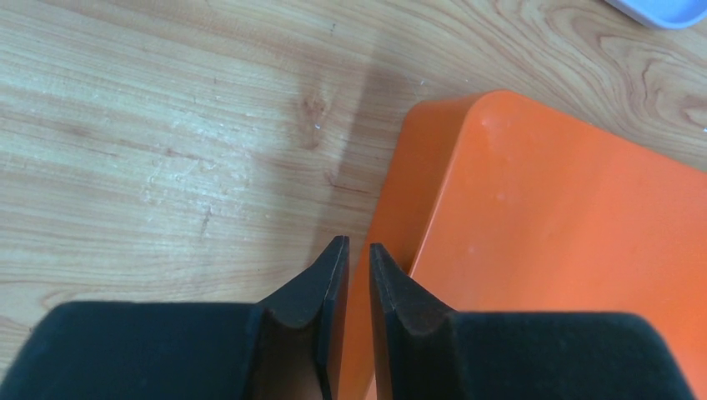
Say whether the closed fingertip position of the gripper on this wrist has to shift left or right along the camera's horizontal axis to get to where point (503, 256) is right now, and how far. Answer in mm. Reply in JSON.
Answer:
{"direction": "right", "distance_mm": 64}

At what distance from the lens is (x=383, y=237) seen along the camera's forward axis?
17.9 cm

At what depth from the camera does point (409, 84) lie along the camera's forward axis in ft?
0.61

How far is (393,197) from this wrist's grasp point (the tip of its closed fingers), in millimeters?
41

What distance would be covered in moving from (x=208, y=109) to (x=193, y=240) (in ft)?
0.21

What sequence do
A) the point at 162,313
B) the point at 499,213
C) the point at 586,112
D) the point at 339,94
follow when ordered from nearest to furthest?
1. the point at 162,313
2. the point at 499,213
3. the point at 339,94
4. the point at 586,112

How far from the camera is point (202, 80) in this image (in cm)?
16.3

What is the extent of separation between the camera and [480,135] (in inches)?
5.70

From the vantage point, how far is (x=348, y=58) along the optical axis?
0.577ft

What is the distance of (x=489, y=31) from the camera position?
0.19m

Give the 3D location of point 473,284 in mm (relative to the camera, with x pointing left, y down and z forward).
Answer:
(-49, 35, 157)

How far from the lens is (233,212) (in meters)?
0.18

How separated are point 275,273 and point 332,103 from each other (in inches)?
3.65

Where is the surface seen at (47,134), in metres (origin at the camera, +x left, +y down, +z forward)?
(0.135, -0.030, 0.154)

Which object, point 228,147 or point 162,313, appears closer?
point 162,313

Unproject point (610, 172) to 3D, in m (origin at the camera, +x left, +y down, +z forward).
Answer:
(-0.117, -0.015, 0.165)

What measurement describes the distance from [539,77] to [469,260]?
0.12m

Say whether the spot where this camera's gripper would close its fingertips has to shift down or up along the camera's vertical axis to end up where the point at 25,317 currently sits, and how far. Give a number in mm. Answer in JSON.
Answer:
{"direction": "down", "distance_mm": 35}

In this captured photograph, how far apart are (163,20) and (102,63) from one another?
0.106ft

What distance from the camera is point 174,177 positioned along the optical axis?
0.555ft

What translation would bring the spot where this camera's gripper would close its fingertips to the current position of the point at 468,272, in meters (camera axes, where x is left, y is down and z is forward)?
(-0.047, 0.011, 0.005)

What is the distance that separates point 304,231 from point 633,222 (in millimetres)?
164

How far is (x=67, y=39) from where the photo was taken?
148 mm

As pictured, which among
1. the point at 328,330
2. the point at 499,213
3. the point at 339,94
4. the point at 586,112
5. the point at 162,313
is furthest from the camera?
the point at 586,112

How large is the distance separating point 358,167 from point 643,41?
188 millimetres

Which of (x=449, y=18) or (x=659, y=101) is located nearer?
(x=449, y=18)

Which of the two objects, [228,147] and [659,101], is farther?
[659,101]
